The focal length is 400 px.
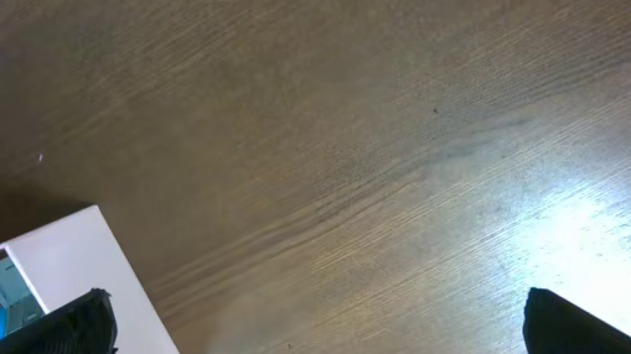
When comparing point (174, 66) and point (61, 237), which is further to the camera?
point (174, 66)

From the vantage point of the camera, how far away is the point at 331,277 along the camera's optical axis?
35.0 centimetres

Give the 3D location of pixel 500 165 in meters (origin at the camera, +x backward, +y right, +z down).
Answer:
(-0.335, 0.153, -0.010)

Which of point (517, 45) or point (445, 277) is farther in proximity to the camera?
point (445, 277)

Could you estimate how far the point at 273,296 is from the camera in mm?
353

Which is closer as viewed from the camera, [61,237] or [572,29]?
[61,237]

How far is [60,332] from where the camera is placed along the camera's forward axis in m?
0.075

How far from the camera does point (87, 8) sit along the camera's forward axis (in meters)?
0.314

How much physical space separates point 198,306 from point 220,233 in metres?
0.070

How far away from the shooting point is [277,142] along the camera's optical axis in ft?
1.088

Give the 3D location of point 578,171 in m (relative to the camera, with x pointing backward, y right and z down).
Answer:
(-0.337, 0.219, -0.005)

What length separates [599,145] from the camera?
333 mm

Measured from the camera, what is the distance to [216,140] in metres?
0.331

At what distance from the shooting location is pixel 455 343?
0.360 metres

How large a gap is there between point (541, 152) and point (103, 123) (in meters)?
0.364

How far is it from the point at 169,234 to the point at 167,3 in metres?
0.191

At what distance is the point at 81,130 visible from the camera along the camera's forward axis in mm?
329

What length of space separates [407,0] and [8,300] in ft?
1.217

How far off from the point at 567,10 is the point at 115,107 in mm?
372

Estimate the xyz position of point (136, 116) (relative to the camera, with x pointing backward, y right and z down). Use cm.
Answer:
(-32.8, -14.8, -5.0)

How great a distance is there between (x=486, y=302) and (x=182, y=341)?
27.0 centimetres
